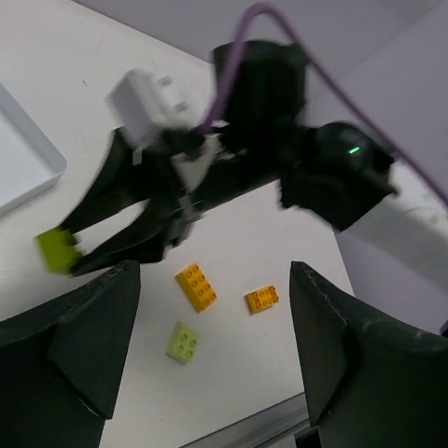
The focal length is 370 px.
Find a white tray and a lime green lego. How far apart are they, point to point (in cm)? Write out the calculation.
White tray: at (0, 161), depth ≈ 42.9 cm
Lime green lego: at (184, 338), depth ≈ 48.6 cm
Offset across the image ≈ 30.9 cm
Depth offset = 48.6 - 42.9 = 5.7 cm
Straight-line distance = √(offset across the image² + depth offset²) = √(30.9² + 5.7²) = 31.4 cm
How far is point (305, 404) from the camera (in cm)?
61.5
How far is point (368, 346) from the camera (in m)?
0.066
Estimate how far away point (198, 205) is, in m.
0.281
